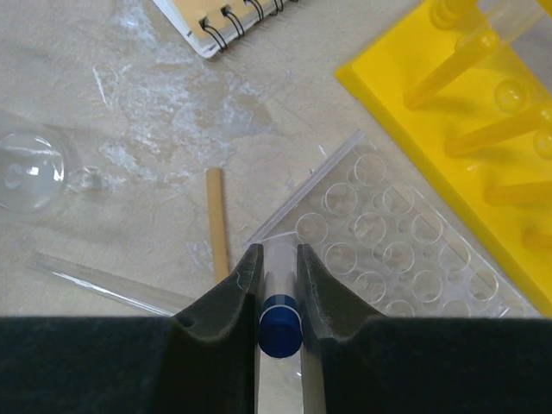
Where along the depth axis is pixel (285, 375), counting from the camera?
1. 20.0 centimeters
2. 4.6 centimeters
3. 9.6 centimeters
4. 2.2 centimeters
1
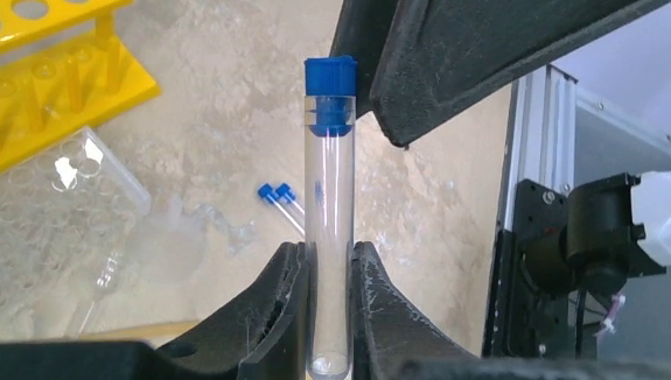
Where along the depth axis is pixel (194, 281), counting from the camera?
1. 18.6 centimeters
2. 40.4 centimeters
2
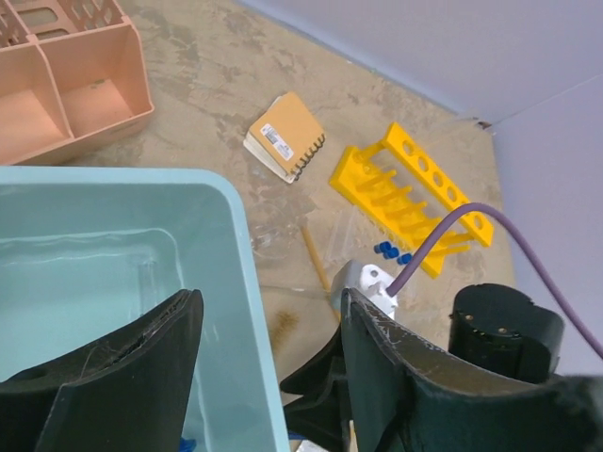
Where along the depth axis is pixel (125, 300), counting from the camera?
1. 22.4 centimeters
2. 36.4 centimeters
2
